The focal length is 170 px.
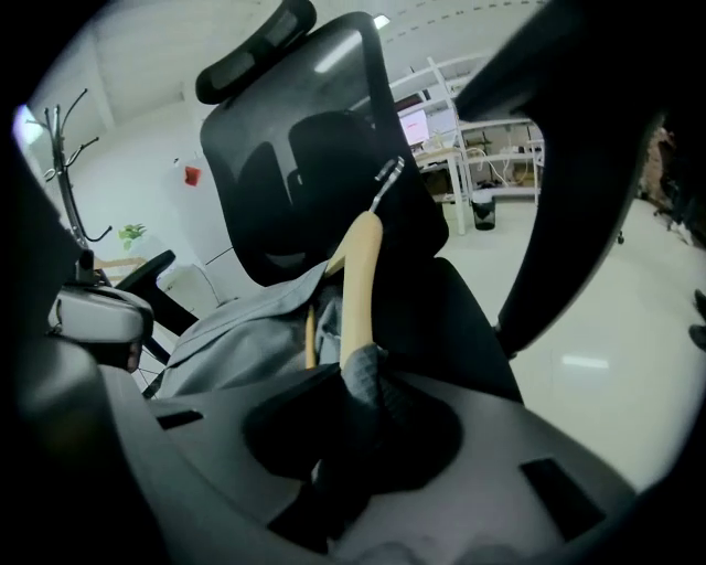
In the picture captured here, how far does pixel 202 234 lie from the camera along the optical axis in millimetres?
1007

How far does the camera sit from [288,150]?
0.249 meters

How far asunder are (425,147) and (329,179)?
1820mm

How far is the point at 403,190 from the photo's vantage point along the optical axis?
0.244 metres

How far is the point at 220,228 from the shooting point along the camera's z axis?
1105mm

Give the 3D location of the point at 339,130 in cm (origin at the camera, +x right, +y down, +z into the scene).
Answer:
(-2.6, -25.2, 21.9)

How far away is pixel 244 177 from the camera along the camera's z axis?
0.284 metres

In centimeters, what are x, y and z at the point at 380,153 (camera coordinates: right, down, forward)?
(4.0, -20.4, 22.5)

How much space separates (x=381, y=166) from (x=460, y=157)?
2247 mm

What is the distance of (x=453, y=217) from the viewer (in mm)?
1630

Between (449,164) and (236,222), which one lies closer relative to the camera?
(236,222)

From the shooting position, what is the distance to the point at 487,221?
3.892 ft

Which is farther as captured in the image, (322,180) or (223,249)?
(223,249)

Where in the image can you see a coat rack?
(61,152)

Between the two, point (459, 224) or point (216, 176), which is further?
point (459, 224)

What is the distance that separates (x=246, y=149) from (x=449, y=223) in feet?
6.070

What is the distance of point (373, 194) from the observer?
0.859 ft

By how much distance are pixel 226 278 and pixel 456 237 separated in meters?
2.008
